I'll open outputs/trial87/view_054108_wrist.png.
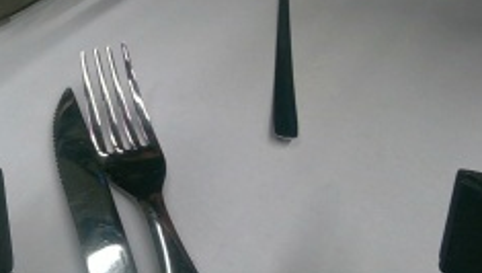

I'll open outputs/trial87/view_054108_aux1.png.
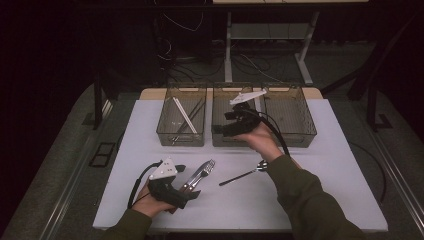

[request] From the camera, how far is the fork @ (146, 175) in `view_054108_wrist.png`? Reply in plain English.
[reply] 159 mm, roughly.
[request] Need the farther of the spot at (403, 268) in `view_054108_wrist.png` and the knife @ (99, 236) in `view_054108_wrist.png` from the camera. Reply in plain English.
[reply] The spot at (403, 268) in `view_054108_wrist.png`, by depth.
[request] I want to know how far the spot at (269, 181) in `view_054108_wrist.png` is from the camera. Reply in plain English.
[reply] Somewhere near 174 mm.
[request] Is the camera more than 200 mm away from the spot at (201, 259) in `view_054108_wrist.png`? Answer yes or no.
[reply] No
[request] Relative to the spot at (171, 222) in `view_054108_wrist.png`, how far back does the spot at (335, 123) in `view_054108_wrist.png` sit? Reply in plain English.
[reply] The spot at (335, 123) in `view_054108_wrist.png` is 55 mm farther back.
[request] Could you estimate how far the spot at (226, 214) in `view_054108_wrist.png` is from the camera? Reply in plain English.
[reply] 159 mm or so.
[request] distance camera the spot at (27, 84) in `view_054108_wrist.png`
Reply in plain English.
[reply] Roughly 181 mm from the viewpoint.
